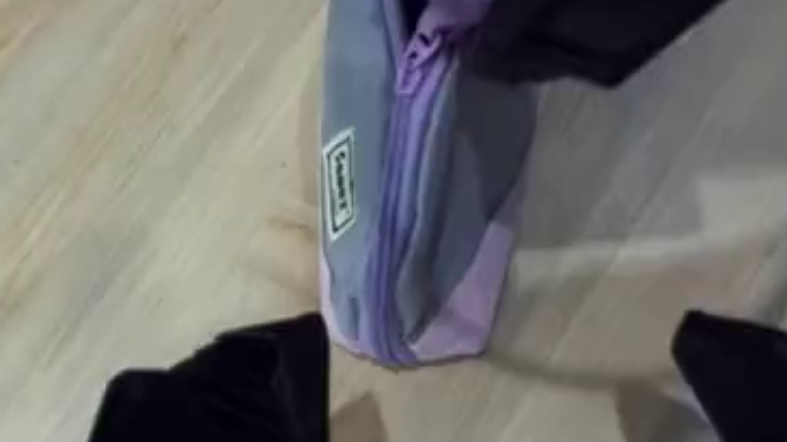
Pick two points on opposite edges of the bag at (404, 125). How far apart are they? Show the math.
Real span ≈ 8.0 cm
Edges: (322, 125), (533, 125)
Apparent span = 533 − 322 = 211 px
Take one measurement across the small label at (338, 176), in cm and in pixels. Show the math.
Real span ≈ 3.9 cm
Edges: (338, 134), (338, 236)
Apparent span = 236 − 134 = 102 px
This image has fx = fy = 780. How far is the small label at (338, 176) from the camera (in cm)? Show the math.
Distance = focal length × real span / apparent span = 780 × 3.9 / 102 = 29.8 cm
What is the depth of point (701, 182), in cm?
32.5
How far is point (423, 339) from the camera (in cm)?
29.8
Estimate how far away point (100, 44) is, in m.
0.412
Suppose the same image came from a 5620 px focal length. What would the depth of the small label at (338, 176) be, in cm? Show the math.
Distance = focal length × real span / apparent span = 5620 × 3.9 / 102 = 214.9 cm
